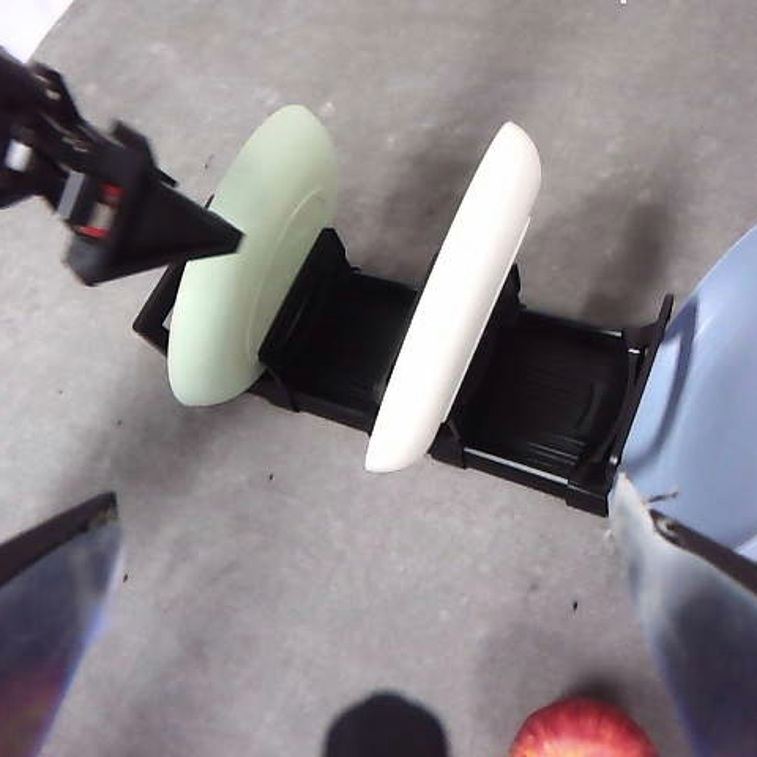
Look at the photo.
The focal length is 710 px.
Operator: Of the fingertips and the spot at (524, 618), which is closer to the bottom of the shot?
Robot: the spot at (524, 618)
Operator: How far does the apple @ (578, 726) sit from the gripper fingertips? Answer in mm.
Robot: 81 mm
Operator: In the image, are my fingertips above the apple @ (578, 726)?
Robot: yes
